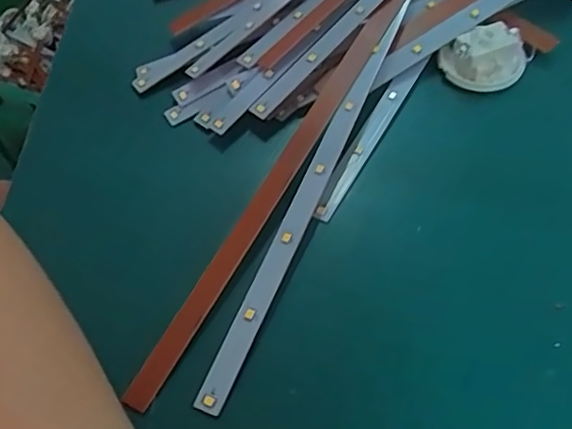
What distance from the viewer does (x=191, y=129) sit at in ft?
0.970

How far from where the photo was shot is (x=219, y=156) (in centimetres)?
28.8

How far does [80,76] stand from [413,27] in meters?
0.158

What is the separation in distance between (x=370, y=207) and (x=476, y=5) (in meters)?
0.103

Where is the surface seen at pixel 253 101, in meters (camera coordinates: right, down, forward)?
(-0.014, -0.050, 0.286)

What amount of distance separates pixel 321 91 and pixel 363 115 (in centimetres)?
2.3

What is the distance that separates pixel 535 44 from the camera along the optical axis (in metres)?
0.287

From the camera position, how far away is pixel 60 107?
0.999ft

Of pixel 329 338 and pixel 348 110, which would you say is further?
pixel 329 338

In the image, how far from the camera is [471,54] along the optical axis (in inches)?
10.98

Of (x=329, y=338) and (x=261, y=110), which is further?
(x=329, y=338)

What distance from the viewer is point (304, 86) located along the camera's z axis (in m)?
0.289

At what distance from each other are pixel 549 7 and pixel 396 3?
2.91 inches

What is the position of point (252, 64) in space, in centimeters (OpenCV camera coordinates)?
(-1.5, -6.8, 29.7)

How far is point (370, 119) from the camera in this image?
28.1cm

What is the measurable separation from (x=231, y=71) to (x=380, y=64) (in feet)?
0.224

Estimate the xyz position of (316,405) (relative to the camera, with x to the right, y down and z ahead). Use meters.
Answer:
(0.015, 0.096, 0.324)

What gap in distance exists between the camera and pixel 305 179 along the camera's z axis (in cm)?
25.8

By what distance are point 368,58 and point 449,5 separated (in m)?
0.049

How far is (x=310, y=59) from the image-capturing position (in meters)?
0.291
